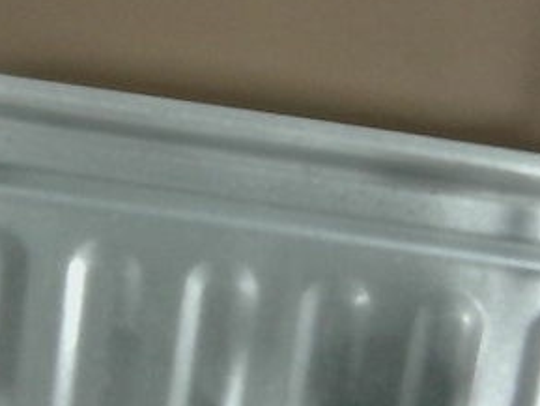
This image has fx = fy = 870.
**From this vantage point, how far off is pixel [148, 397]? I need it in cm. No need to be exact. Just the number.**
15

**I'd like the distance from the camera to pixel [64, 277]. I need it in cm. No need to be exact. Just the number.**
15

**Give me the depth of pixel [49, 27]. I need it in cm. No need to be exact. Just the number.**
15

**Check whether the distance from the camera to pixel [350, 367] is below 19 centimetres.**
yes

**Tell me the distance from the camera to pixel [137, 115]. I need it in cm. No need to be exact. Just the number.**
14

**Depth to pixel [118, 221], please. I need it in cm. No need to be exact. Just the number.**
15

**How far does the camera sit from pixel [337, 25]? I need it in cm. No need to be exact. Just the number.**
14

